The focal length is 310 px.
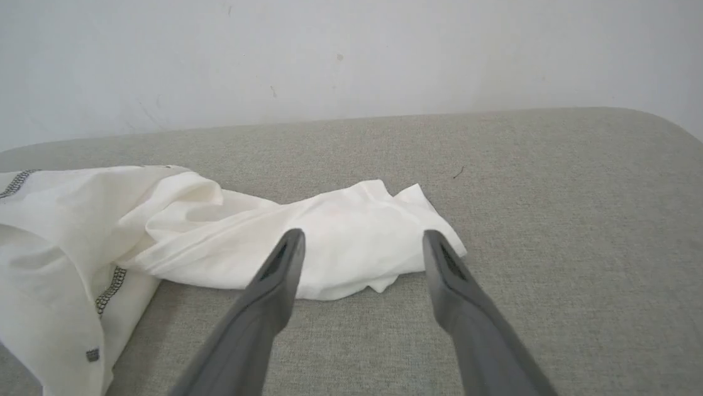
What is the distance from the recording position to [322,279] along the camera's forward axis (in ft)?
0.628

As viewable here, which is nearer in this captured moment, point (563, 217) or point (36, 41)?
point (563, 217)

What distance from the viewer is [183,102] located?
583mm

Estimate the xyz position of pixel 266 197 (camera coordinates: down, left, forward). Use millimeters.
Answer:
(0, 77, 288)

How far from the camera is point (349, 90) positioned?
526mm

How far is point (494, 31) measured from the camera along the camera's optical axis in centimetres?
43.5

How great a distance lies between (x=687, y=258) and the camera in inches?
7.72

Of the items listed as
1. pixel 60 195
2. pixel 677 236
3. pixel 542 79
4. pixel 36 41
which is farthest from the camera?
pixel 36 41

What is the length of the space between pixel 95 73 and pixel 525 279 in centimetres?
73.5

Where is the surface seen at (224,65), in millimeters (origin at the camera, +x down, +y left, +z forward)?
(-220, 211, 523)

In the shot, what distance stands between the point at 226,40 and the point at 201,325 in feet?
1.485

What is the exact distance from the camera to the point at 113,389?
0.592ft

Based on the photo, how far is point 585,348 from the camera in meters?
0.164

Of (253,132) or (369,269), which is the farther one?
(253,132)

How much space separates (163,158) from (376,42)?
13.25 inches

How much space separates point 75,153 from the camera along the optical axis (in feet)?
1.443

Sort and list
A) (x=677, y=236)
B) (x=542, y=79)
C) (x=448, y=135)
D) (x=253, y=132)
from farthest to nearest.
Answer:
1. (x=542, y=79)
2. (x=253, y=132)
3. (x=448, y=135)
4. (x=677, y=236)

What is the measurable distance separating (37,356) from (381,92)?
19.50 inches

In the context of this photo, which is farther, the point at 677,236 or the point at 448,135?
the point at 448,135

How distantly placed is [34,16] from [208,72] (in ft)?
0.972

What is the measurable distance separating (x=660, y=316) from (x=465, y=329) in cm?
18.7

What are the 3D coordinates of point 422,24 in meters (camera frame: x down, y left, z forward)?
(-0.251, -0.103, 0.442)

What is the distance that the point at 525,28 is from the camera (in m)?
0.427
